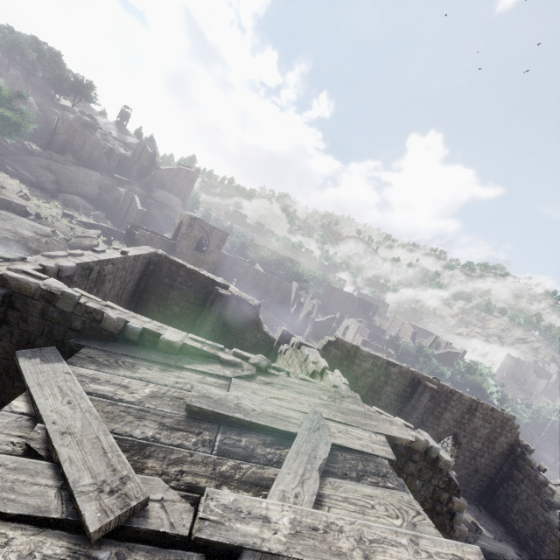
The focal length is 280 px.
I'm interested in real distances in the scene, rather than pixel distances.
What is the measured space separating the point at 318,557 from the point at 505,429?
23962mm

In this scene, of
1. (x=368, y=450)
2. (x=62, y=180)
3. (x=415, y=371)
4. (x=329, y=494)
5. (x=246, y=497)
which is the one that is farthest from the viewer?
(x=62, y=180)

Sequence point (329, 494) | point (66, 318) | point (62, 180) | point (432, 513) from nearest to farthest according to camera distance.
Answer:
point (329, 494) < point (66, 318) < point (432, 513) < point (62, 180)

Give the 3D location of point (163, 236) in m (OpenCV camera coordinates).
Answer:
(-17.04, -6.32, 40.84)

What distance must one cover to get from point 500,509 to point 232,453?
25881 mm

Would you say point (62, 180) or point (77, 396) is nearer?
point (77, 396)

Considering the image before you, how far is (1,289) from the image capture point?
625 cm

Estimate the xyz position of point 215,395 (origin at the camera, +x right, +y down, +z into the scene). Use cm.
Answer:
(-134, 242, 585)

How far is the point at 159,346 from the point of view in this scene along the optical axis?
22.6 ft

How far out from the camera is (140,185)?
67562 mm

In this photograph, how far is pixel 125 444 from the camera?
455 centimetres

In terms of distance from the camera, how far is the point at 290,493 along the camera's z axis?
4.38 metres

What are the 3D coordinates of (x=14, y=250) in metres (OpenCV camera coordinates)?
(-28.11, -3.10, 29.64)

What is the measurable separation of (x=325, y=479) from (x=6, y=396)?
25.3ft

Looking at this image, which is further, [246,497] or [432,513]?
[432,513]

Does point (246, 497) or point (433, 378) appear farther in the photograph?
point (433, 378)

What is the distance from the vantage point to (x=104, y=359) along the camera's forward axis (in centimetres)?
630

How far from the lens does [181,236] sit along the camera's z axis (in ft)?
124

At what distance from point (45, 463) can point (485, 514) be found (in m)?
27.5

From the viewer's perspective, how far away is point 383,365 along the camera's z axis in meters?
18.4

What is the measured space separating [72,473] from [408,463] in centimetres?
861

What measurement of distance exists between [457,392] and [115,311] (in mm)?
21590

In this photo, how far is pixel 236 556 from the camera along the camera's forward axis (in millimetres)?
3553
